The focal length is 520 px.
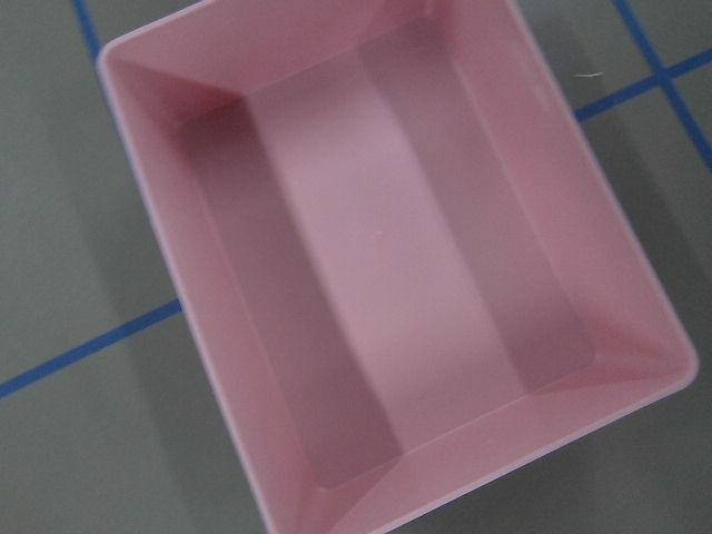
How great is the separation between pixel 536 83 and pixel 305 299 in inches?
8.33

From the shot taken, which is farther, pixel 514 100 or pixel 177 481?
pixel 177 481

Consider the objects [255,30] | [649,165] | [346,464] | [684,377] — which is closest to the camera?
[684,377]

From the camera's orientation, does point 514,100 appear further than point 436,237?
No

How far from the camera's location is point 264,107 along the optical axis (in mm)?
405

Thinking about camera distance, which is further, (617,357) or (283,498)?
(617,357)

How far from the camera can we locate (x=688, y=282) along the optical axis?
0.378 metres

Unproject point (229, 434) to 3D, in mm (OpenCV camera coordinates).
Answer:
(-92, 119, 376)

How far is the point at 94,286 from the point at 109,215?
2.22 inches

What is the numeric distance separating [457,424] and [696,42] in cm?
35.1

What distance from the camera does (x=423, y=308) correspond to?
37.9 centimetres

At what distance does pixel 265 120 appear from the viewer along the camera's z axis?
403mm

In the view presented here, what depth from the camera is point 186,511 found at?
0.370 metres

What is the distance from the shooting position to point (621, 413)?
27.1 cm

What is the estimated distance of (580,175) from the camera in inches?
12.11

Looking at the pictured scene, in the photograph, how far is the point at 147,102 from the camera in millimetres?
355

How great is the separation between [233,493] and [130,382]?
0.111 m

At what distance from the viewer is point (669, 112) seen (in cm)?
39.7

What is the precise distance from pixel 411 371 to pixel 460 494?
0.114 meters

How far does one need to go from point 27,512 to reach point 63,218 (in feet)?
0.718

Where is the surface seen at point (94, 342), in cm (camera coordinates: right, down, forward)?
(-19.8, 5.4, 39.0)

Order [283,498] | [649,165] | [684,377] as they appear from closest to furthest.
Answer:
[684,377]
[283,498]
[649,165]

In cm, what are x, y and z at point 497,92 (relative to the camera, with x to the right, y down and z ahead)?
(9.9, -12.4, 36.3)
